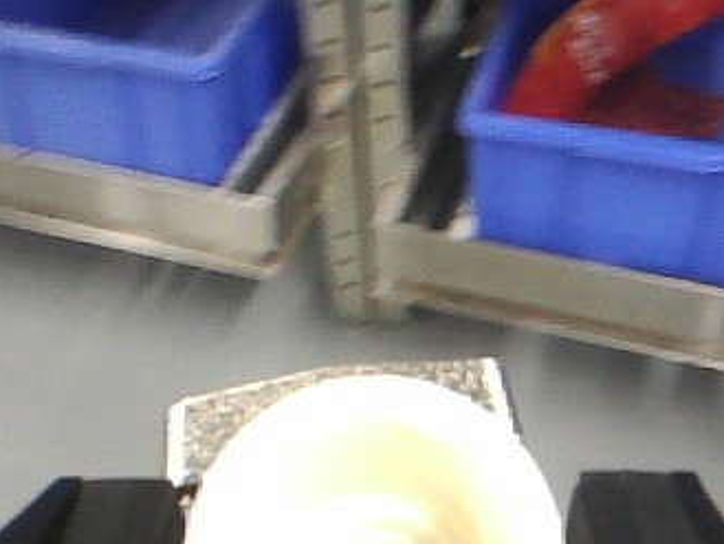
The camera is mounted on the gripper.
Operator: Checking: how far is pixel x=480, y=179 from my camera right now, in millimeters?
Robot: 1188
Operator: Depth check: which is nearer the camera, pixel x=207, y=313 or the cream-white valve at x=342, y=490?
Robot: cream-white valve at x=342, y=490
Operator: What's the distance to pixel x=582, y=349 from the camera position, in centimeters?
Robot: 134.8
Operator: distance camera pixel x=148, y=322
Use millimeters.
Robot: 1368
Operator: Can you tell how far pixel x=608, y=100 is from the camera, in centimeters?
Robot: 139.4
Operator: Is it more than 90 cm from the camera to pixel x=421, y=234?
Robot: yes
